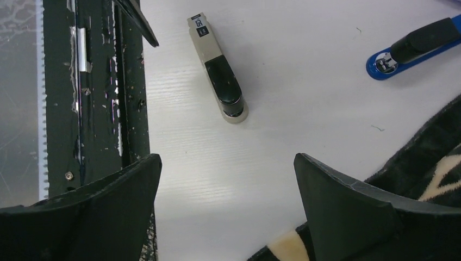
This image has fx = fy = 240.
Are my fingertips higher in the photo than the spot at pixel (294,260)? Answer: Yes.
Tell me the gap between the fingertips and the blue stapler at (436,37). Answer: 26.7 cm.
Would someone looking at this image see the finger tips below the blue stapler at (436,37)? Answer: Yes.
